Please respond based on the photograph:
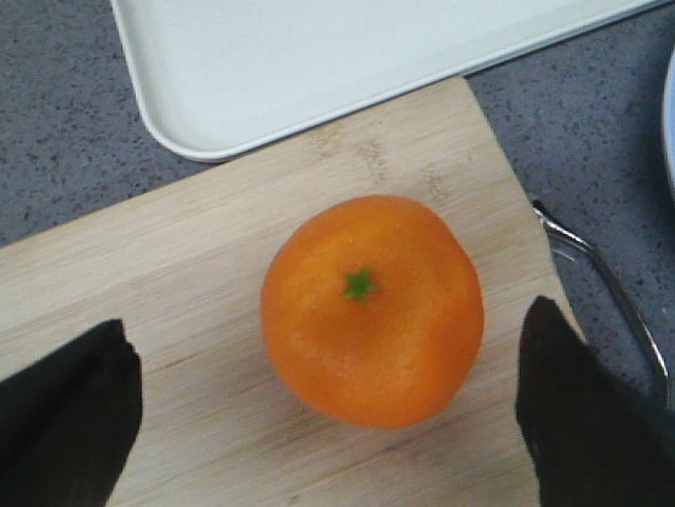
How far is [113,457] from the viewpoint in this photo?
0.10 metres

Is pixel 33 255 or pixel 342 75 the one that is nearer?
pixel 33 255

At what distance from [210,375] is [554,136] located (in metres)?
0.18

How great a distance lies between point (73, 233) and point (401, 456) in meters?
0.16

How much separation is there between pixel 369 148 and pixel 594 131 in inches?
4.00

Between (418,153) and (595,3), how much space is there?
0.12m

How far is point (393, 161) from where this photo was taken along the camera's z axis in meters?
0.25

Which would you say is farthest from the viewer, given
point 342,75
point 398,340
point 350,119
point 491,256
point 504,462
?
point 342,75

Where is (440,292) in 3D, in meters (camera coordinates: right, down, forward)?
(0.031, 0.012, 0.178)

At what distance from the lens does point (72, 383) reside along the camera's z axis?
0.09m

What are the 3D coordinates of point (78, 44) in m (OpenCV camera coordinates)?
(-0.132, -0.106, 0.303)

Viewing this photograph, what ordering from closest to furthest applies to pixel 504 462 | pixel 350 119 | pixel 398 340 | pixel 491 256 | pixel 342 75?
pixel 398 340 → pixel 504 462 → pixel 491 256 → pixel 350 119 → pixel 342 75

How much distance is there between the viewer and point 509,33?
0.28m

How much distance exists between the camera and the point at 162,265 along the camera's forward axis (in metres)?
0.24

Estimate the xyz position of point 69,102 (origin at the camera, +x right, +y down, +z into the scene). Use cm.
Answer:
(-13.1, -7.4, 29.2)

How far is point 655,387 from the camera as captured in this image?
0.23 m

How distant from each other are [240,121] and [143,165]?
4.9 cm

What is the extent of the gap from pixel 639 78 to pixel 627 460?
0.24 m

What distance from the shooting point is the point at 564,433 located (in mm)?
94

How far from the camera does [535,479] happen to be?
0.676 ft

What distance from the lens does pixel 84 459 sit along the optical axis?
0.09 metres

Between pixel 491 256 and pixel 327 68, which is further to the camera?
pixel 327 68

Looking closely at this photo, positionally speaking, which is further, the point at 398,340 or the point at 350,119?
the point at 350,119
